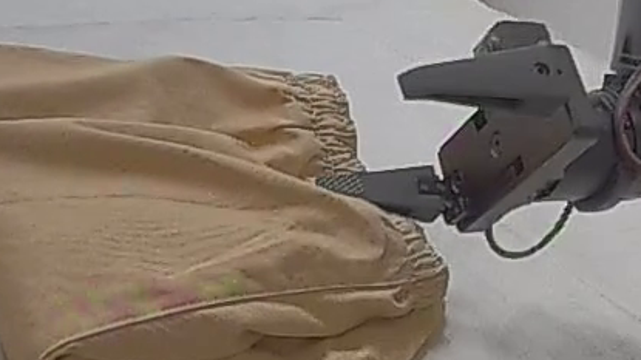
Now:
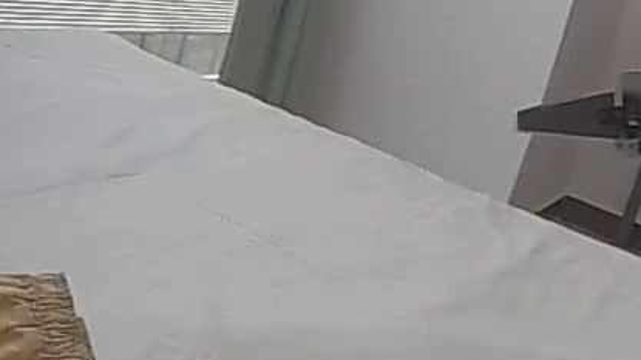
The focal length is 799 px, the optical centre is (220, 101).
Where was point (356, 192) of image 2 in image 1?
hidden
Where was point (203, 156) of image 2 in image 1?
[396, 17]
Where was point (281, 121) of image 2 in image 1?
out of view
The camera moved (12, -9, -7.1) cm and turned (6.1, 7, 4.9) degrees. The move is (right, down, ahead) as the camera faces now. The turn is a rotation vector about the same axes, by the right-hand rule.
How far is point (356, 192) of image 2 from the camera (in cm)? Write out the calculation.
In image 1: hidden, so can't triangulate
Estimated depth ≈ 114.4 cm
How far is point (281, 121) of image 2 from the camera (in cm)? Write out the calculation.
In image 1: out of view, so can't triangulate
Estimated depth ≈ 145.3 cm
